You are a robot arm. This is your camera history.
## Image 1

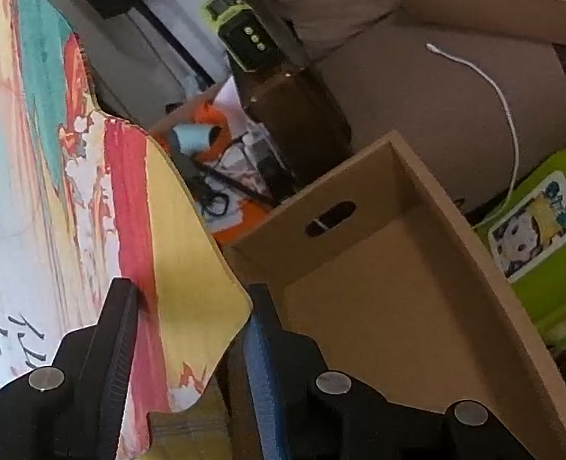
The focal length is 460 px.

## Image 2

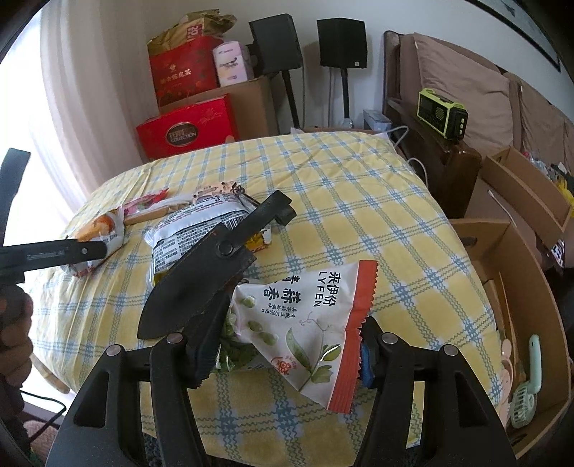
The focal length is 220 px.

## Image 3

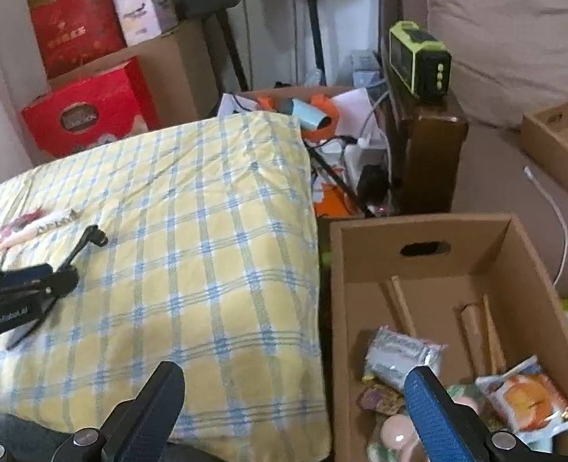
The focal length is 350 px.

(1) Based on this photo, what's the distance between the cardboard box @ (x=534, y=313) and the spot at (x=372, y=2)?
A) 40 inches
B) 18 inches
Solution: A) 40 inches
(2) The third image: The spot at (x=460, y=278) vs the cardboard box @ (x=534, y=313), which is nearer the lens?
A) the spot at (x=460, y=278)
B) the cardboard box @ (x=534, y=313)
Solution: B) the cardboard box @ (x=534, y=313)
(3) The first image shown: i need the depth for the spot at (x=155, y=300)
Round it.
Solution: 5 inches.
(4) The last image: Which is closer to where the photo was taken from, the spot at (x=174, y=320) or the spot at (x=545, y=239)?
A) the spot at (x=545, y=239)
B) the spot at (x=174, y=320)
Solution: B) the spot at (x=174, y=320)
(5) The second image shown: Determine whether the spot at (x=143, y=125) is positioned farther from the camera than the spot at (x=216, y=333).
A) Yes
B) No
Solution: A) Yes
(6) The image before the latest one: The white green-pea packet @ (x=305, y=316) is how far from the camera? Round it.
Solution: 4 inches.
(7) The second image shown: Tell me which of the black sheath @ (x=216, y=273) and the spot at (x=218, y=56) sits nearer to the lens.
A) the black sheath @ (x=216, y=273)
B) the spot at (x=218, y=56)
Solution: A) the black sheath @ (x=216, y=273)
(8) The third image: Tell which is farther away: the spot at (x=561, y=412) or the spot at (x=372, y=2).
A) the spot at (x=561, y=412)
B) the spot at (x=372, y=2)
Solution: B) the spot at (x=372, y=2)
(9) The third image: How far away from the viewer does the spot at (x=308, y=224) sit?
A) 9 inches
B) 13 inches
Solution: B) 13 inches
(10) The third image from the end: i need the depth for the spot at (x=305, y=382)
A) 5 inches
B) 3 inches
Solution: B) 3 inches
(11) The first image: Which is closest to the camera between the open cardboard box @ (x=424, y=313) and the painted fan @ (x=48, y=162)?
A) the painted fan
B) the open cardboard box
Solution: A) the painted fan
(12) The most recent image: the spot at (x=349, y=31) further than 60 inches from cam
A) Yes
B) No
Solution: B) No
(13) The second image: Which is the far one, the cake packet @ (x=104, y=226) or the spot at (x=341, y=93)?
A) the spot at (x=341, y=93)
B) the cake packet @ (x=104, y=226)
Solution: A) the spot at (x=341, y=93)
